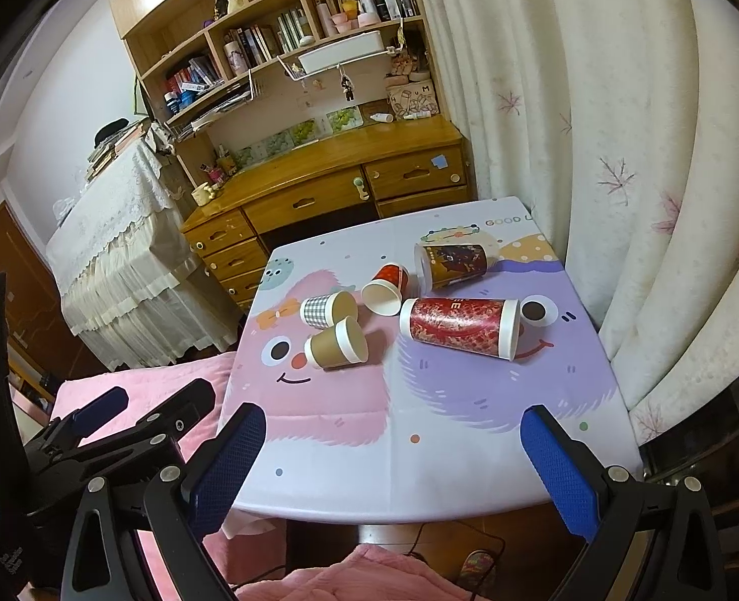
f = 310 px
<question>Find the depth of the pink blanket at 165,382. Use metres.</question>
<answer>0.869 metres.</answer>
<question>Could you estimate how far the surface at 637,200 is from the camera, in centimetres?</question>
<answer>Around 26.5 centimetres.</answer>
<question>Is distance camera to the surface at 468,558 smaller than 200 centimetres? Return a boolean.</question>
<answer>true</answer>
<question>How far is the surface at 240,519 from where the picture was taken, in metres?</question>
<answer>I'd say 0.420 metres.</answer>
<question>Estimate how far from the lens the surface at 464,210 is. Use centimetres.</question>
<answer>Roughly 76.3 centimetres.</answer>
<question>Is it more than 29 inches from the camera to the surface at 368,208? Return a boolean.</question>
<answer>true</answer>
